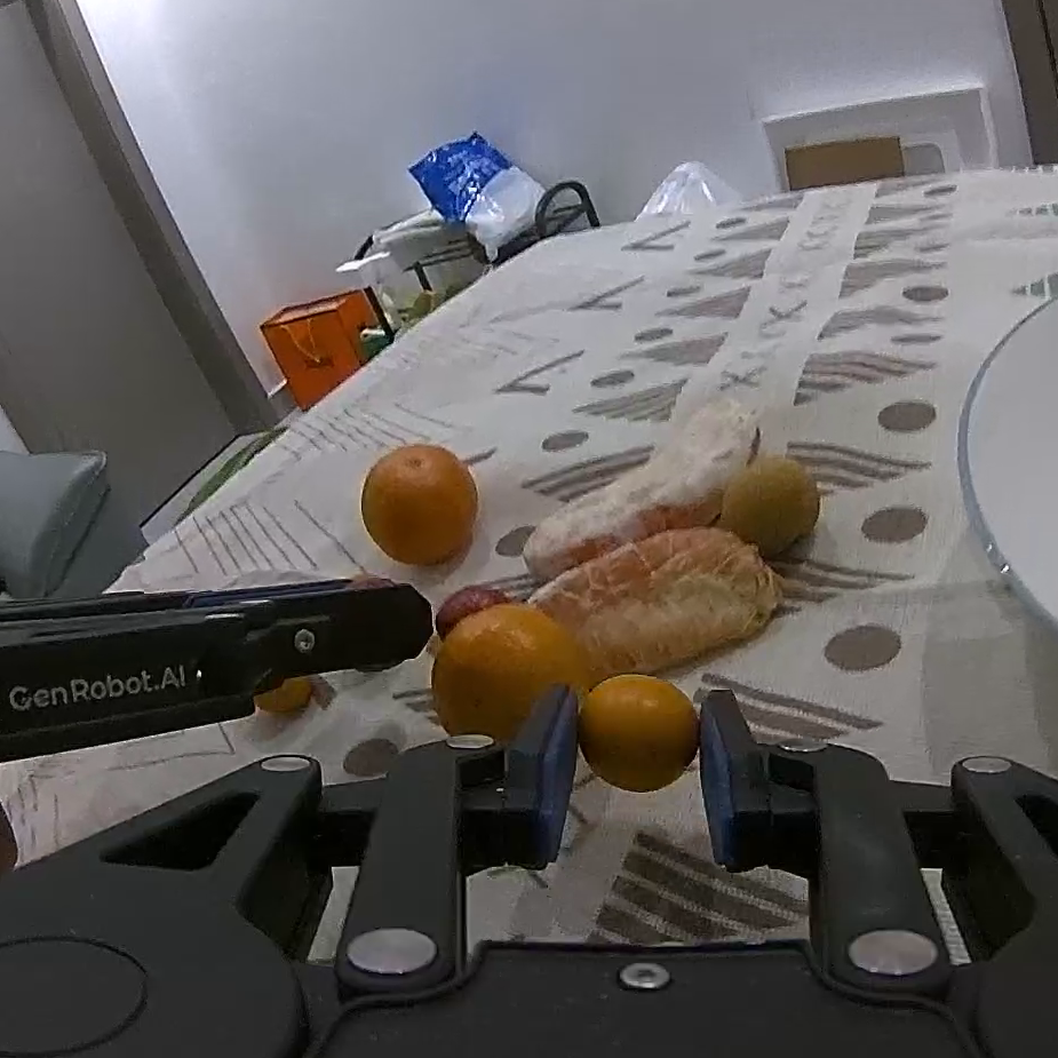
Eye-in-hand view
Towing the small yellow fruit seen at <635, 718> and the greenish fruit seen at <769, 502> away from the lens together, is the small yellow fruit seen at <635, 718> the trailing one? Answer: yes
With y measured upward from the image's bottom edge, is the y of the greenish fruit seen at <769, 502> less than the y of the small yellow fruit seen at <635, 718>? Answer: no
